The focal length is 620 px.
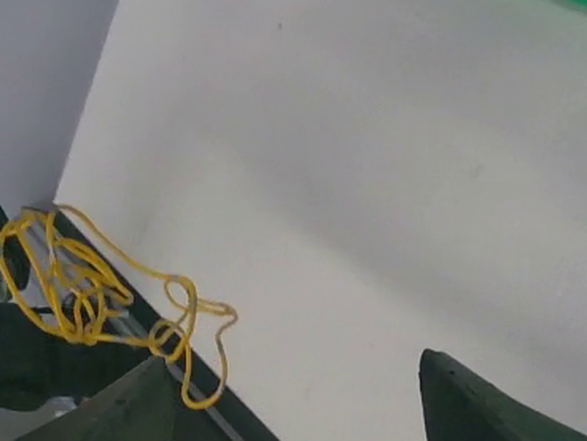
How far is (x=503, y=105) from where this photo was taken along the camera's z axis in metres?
0.362

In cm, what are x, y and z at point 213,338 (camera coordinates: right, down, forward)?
(-6.5, 9.8, 50.7)

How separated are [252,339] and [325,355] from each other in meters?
0.077

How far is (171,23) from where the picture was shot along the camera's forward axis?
2.100 feet

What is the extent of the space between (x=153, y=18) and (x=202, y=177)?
21.4 centimetres

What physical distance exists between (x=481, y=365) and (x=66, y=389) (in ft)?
1.262

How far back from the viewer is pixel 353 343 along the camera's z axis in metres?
0.405

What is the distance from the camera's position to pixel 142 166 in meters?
0.634

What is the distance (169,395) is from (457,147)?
0.281 meters

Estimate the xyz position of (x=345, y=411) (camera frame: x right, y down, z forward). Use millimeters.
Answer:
(35, 126, 399)

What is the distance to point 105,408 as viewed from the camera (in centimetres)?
10.5

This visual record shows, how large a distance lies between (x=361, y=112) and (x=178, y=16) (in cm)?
28.0

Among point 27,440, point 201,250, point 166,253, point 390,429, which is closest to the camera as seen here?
point 27,440

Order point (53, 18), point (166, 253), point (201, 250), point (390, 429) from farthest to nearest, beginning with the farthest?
point (53, 18)
point (166, 253)
point (201, 250)
point (390, 429)

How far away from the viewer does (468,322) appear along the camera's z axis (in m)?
0.350

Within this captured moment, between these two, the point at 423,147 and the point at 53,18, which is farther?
the point at 53,18

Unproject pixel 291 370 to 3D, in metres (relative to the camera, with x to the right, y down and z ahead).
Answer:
(-0.001, 0.108, 0.439)

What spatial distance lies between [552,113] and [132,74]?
470 mm

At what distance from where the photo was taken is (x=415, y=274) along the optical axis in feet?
1.251

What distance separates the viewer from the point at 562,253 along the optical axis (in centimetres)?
32.1

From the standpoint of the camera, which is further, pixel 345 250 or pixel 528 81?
pixel 345 250

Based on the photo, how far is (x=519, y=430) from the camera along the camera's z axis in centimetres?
9.1

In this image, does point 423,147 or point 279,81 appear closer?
point 423,147
